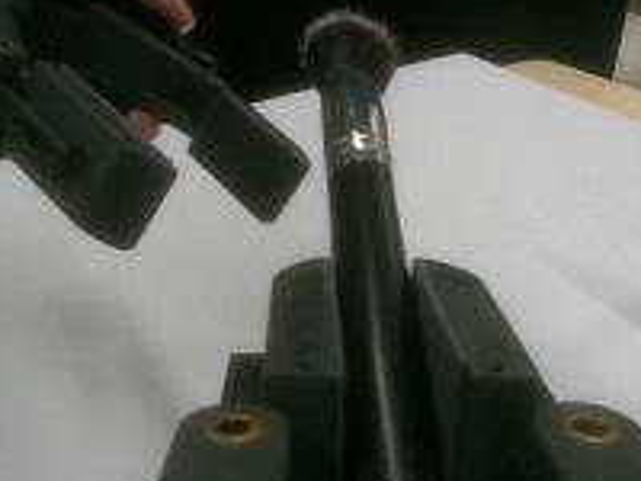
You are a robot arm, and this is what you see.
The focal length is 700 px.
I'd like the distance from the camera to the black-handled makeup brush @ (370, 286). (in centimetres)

Depth: 9.5 cm.

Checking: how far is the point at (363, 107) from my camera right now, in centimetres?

The depth is 15.6 cm.

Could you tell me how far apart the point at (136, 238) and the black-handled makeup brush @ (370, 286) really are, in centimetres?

Just about 8.0 cm.

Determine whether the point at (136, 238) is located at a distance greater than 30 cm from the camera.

no

